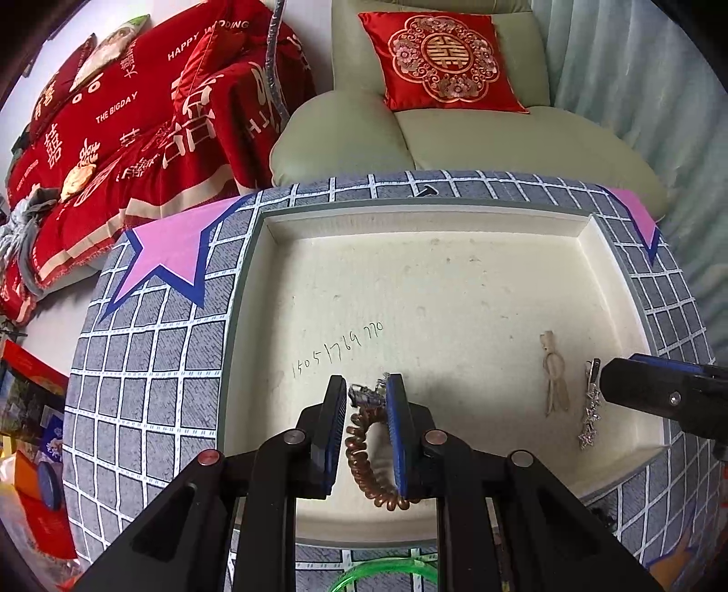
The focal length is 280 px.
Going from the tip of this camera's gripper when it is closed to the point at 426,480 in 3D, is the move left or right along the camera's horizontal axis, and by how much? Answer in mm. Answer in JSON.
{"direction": "right", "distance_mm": 17}

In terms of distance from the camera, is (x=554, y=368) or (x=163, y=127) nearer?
(x=554, y=368)

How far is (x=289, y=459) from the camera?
70mm

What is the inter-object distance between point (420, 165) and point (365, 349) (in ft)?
1.220

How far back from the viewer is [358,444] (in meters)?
0.132

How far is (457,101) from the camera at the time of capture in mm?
556

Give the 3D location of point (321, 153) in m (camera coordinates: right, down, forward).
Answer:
(-0.074, -0.256, 0.400)

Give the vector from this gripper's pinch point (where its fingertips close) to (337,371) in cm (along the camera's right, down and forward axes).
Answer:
(-1.8, 0.1, 3.7)

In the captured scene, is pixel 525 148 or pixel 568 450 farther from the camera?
pixel 525 148

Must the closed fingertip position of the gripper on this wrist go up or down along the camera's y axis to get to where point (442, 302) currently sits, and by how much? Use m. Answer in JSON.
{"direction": "up", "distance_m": 0.041}

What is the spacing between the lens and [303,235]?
0.217 meters

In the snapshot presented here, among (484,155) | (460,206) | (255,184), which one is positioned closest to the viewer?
(460,206)

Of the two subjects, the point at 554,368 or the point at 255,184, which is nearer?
the point at 554,368

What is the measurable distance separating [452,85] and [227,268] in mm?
716

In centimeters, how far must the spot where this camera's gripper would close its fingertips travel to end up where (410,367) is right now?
4.4

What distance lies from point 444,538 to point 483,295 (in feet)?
0.546

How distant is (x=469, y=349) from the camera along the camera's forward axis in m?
0.168

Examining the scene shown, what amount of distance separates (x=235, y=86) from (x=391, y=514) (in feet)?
2.342

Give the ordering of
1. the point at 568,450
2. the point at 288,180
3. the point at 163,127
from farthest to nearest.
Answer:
the point at 163,127
the point at 288,180
the point at 568,450

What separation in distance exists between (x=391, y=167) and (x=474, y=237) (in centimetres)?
25.3

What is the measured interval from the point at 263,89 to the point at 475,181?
57.8 centimetres

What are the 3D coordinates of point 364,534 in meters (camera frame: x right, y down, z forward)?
(-0.001, 0.115, 0.112)

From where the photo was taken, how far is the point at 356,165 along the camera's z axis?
0.392 meters

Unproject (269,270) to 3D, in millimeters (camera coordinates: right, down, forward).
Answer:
(-74, -31, 200)

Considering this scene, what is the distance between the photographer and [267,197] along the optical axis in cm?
25.9

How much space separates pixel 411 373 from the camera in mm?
164

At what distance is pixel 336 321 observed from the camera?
18.4 centimetres
